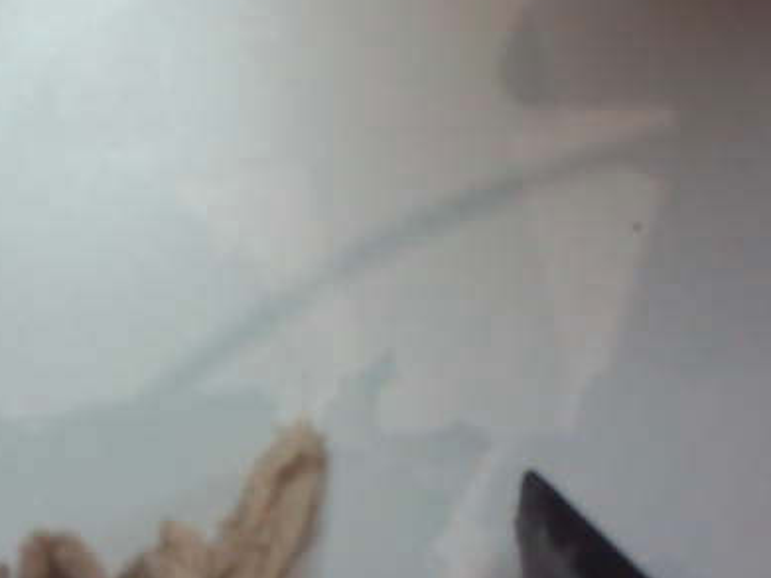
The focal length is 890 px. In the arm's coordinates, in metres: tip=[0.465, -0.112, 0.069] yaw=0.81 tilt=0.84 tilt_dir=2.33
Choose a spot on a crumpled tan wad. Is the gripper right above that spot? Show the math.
Crumpled tan wad: pixel (182, 561)
Going straight down, the gripper lands at: (173, 507)
Gap right in the image: about 0.002 m
Gap up in the image: about -0.006 m
Image right, in the arm's axes = (cos(yaw), sin(yaw)) = (cos(0.81), sin(0.81)) = (0.689, 0.724)
Image up, in the arm's axes = (-sin(yaw), cos(yaw)) = (-0.724, 0.689)
Move = gap right * image right + gap up * image up = 0.002 * (0.689, 0.724) + (-0.006) * (-0.724, 0.689) = (0.006, -0.003) m
New position = tip + move = (0.465, -0.112) + (0.006, -0.003) = (0.471, -0.115) m
Length of the move = sqrt(0.006^2 + (-0.003)^2) = 0.007 m
Lined up (within 0.02 m)? 0.007 < 0.02, so yes
